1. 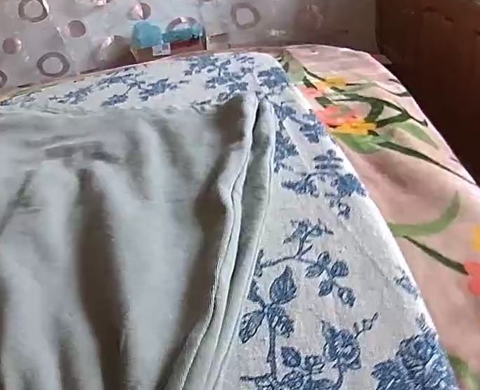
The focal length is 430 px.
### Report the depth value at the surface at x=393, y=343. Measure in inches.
Close to 5.9 inches.

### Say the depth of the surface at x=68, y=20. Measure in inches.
It's about 73.5 inches away.

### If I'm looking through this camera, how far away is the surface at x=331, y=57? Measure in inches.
Depth: 52.1 inches.

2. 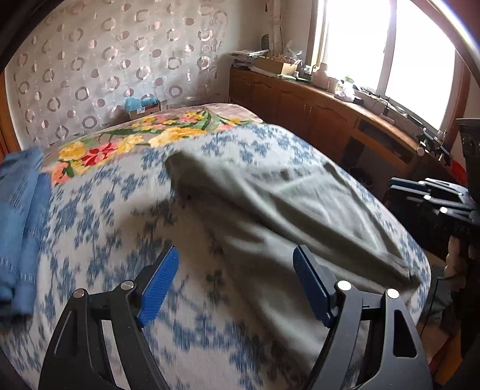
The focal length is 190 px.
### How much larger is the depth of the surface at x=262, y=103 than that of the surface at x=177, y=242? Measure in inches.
Looks like 53.1 inches.

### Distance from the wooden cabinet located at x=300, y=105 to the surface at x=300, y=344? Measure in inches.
Around 58.4 inches, point to point.

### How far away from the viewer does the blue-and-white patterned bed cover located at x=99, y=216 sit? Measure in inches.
Approximately 7.4 inches.

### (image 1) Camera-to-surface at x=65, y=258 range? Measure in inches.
Roughly 7.2 inches from the viewpoint.

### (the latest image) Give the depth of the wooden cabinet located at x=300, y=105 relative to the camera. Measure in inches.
48.3 inches or so.

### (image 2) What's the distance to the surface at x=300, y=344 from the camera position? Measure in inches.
The depth is 4.1 inches.

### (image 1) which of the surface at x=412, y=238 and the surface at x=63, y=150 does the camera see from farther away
The surface at x=412, y=238, I'd say.

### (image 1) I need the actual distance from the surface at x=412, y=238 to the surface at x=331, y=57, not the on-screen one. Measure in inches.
Approximately 35.4 inches.

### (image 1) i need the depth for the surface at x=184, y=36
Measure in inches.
Approximately 74.1 inches.

